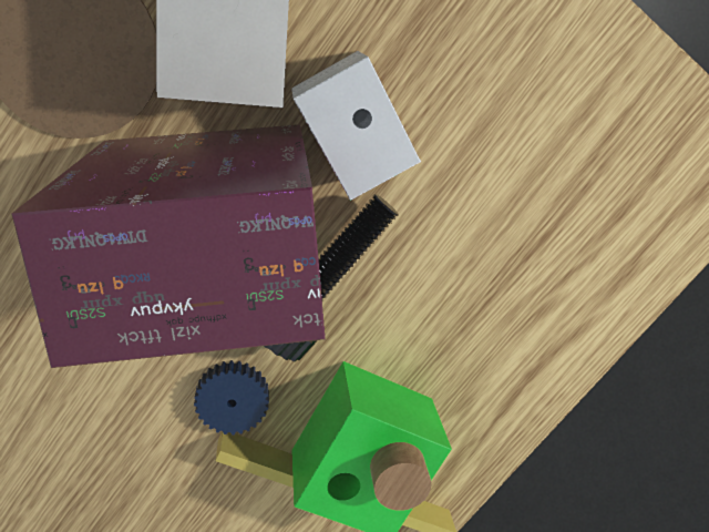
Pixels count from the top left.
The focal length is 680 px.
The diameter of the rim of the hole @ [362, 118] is 1.1 centimetres.
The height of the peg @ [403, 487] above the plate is 2.1 centimetres.
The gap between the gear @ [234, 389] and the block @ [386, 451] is 3.3 centimetres.
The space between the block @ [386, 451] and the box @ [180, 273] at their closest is 9.6 centimetres.
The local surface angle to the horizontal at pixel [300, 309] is 0°.
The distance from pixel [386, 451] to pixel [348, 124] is 19.6 centimetres.
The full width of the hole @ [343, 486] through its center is 2.1 centimetres.
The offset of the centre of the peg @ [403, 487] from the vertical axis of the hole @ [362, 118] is 21.3 centimetres.
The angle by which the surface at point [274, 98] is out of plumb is 90°.
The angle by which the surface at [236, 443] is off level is 90°.
